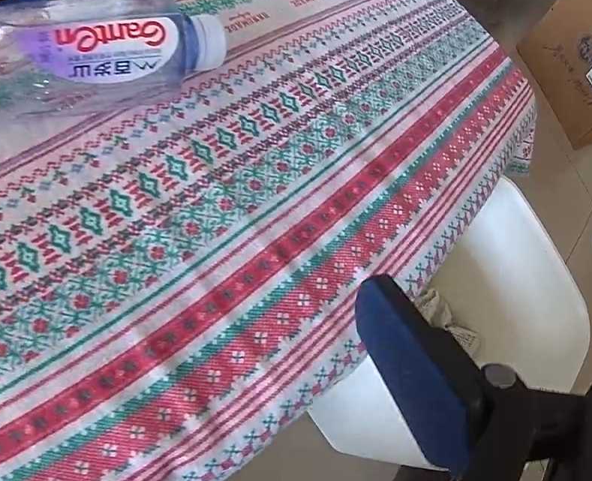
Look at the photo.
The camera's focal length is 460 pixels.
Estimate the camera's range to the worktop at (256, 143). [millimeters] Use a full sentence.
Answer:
The depth of the worktop at (256, 143) is 256 millimeters.
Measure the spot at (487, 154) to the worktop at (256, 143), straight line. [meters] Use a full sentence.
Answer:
Taking depth into account, the spot at (487, 154) and the worktop at (256, 143) are 0.195 meters apart.
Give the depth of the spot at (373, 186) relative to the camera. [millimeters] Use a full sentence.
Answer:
The spot at (373, 186) sits 277 millimeters from the camera.
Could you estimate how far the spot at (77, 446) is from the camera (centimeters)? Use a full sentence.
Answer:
The spot at (77, 446) sits 16.7 centimeters from the camera.
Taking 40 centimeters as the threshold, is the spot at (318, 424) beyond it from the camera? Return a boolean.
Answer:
true
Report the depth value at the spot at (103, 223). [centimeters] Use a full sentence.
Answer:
The z-distance from the camera to the spot at (103, 223) is 20.5 centimeters.
